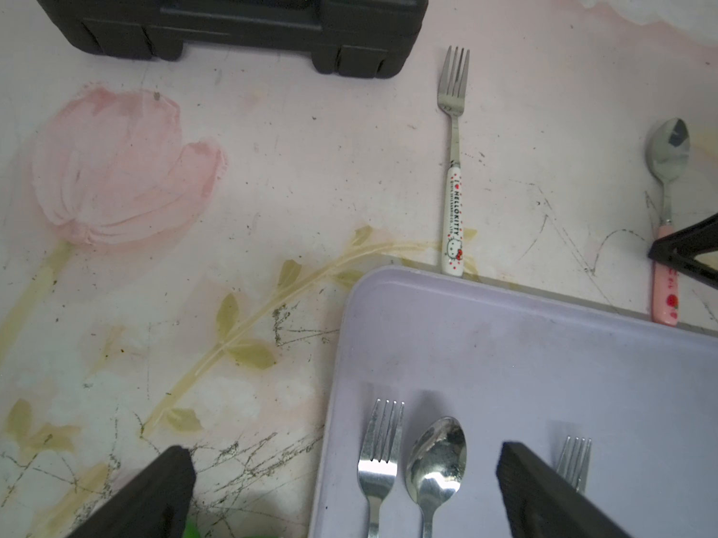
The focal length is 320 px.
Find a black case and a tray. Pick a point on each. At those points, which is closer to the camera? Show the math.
Black case: at (356, 37), depth ≈ 21.5 cm
Tray: at (691, 408), depth ≈ 24.2 cm
Comparison: 21.5 < 24.2
Closer: black case
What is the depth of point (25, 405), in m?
0.174
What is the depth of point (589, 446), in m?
0.221
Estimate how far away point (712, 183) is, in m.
0.302
